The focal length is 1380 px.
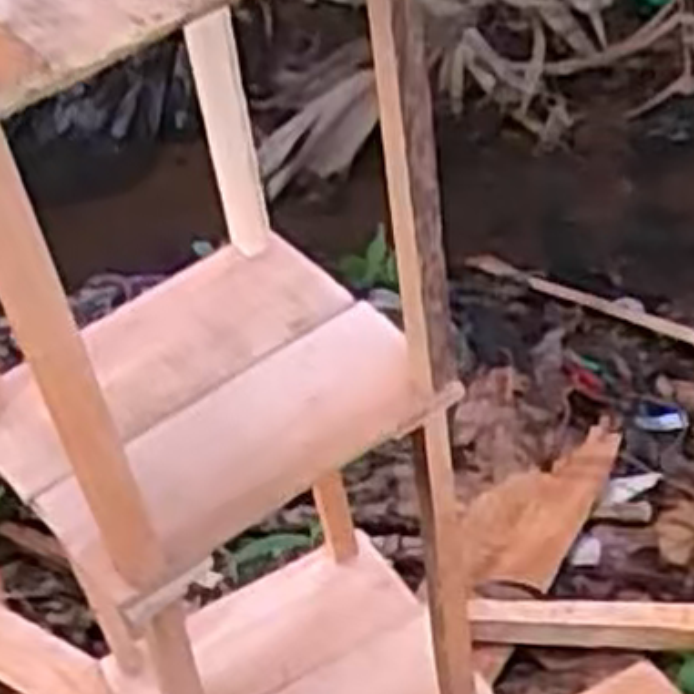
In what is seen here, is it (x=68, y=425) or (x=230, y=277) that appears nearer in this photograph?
(x=68, y=425)

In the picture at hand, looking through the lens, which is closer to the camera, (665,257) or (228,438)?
(228,438)

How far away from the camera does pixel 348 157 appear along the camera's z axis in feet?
6.249

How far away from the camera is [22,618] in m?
1.133

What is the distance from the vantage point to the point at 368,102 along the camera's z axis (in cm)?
186.7

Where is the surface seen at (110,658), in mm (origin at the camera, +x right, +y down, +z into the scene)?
(-190, 250, 1095)

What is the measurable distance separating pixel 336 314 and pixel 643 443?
20.50 inches

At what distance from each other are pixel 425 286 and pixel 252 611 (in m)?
0.427

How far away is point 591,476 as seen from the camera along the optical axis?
1.228 metres

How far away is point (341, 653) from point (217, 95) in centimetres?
45.4

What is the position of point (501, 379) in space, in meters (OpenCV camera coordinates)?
(0.150, 0.032, 1.335)

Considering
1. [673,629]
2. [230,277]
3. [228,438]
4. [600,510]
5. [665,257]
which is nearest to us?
[228,438]

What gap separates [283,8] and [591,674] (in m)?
1.472

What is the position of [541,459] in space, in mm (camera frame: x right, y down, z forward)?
(179, 104, 1257)

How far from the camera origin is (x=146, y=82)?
220.2 cm

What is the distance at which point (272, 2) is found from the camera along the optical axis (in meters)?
2.341

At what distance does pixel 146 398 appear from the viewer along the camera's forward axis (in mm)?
855

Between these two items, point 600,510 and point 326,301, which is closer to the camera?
point 326,301

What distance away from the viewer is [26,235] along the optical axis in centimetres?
58.4

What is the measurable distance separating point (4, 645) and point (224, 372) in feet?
1.316

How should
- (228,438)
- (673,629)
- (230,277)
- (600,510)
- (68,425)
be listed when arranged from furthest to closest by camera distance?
(600,510)
(673,629)
(230,277)
(228,438)
(68,425)

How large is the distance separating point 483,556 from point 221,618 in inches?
9.30

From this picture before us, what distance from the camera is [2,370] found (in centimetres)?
84.9
